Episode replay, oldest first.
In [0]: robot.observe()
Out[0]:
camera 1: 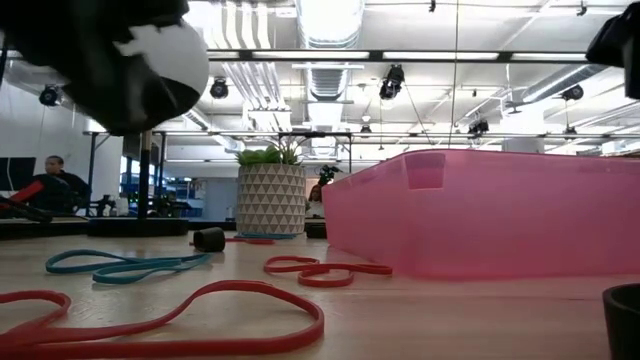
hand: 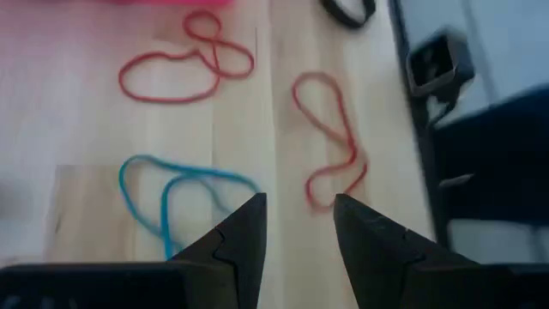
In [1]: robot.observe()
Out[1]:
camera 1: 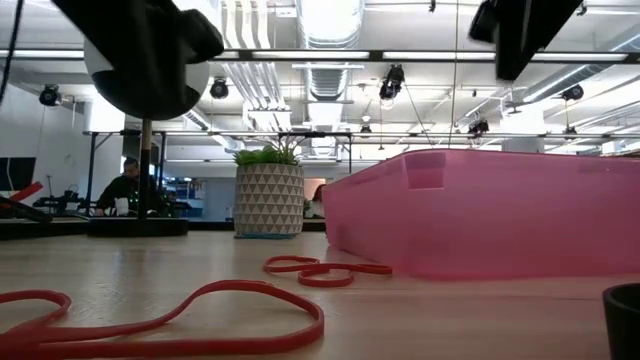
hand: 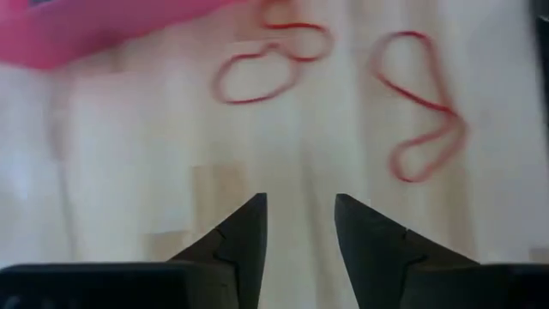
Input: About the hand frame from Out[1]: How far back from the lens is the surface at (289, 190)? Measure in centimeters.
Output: 21.4 centimetres
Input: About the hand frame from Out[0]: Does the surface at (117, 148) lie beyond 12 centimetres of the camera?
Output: yes
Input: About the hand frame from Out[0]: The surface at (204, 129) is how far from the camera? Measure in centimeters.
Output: 19.3 centimetres
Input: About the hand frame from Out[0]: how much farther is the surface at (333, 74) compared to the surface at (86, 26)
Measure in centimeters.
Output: 6.3 centimetres
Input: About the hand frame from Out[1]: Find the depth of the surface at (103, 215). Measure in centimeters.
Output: 21.8 centimetres
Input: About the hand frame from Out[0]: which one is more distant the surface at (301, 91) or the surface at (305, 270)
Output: the surface at (301, 91)
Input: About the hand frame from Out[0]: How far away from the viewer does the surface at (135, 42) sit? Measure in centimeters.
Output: 19.2 centimetres
